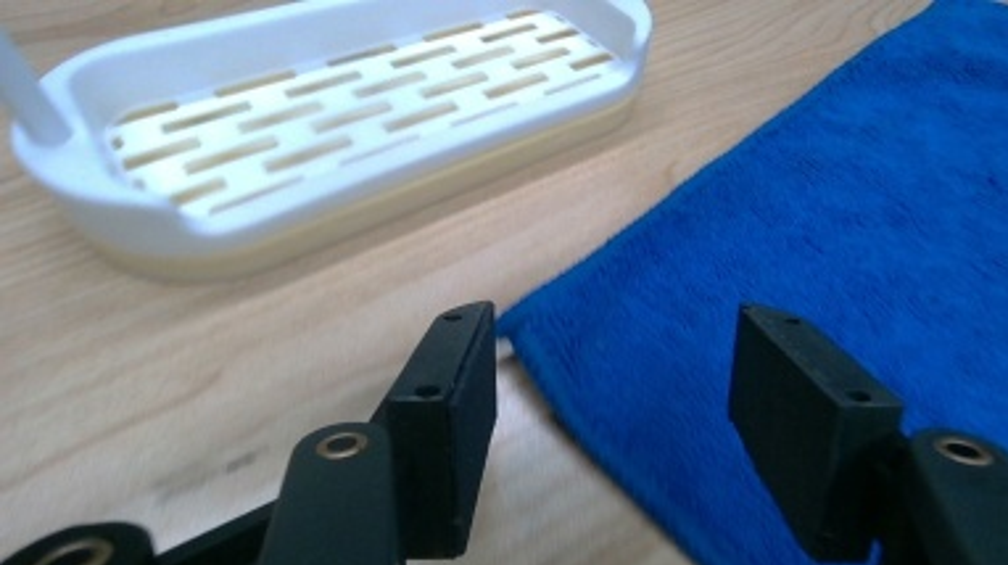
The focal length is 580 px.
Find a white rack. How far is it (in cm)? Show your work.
Pixel: (331, 120)
Endpoints: (44, 185), (646, 60)
Size in the image = √((646 - 44)² + (185 - 60)²) = 615 px
Actual size ≈ 15.3 cm
Depth = focal length × actual size / size in the image = 580 × 15.3 / 615 = 14.4 cm
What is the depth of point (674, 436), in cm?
12.3
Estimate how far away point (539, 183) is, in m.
0.168
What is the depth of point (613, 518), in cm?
11.4
